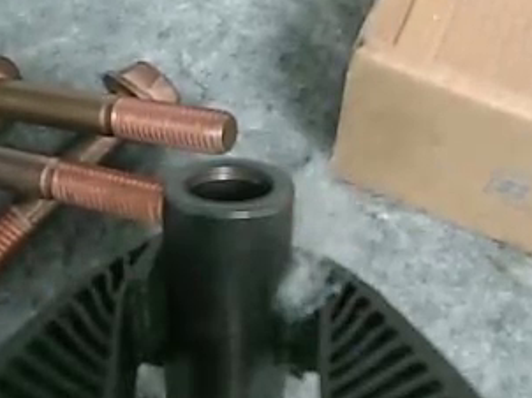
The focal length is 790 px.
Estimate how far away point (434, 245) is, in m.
0.18
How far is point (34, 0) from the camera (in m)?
0.22
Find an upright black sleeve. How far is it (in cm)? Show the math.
Location: (228, 217)
Edge pixels: (161, 292), (275, 296)
Size in the image = √((275 - 161)² + (296 - 292)²) = 114 px
Actual size ≈ 1.7 cm
Distance = focal length × actual size / size in the image = 790 × 1.7 / 114 = 11.8 cm
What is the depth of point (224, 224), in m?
0.11
